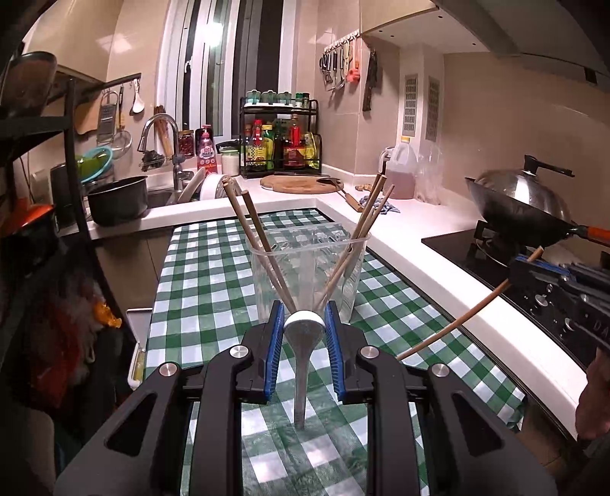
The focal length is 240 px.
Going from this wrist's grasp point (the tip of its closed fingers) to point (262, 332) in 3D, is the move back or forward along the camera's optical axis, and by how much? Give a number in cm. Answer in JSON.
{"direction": "back", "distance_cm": 3.5}

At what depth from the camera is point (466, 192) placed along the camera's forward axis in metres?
0.800

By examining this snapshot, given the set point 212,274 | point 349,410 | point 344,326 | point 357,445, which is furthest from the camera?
point 212,274

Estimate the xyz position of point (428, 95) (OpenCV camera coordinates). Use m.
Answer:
(0.515, -0.641, 0.733)

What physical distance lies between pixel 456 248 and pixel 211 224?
27.40 inches

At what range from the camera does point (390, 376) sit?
0.216ft

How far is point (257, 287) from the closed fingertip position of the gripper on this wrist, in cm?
15.8

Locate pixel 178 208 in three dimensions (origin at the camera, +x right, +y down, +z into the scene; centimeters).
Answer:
(-42.1, -13.2, 68.9)

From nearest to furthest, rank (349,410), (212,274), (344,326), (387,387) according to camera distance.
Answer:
1. (387,387)
2. (344,326)
3. (349,410)
4. (212,274)

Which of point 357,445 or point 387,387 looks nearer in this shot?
point 387,387

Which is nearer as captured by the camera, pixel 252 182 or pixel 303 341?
pixel 303 341

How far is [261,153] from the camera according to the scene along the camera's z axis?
105.6cm

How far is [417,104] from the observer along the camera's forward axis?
77.0cm

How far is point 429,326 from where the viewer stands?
1.127 feet

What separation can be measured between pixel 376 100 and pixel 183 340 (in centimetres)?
103.7

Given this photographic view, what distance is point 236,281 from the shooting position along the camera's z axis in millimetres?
444

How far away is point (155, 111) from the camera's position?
897mm

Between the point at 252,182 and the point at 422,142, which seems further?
the point at 252,182

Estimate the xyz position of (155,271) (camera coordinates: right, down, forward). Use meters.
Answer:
(-0.522, 0.080, 0.693)

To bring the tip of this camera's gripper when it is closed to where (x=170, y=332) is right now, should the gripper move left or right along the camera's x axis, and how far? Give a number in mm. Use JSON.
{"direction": "left", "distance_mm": 212}

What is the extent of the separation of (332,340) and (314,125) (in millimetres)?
1302

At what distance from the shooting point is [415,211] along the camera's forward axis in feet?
2.425

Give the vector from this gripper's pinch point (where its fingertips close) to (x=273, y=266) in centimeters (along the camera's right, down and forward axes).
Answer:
(-3.5, -1.5, 12.8)

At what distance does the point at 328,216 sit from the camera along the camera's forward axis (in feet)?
2.399

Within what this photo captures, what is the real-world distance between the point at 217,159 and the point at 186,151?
18.2cm

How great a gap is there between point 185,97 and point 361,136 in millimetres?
997

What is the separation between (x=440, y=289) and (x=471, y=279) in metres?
0.090
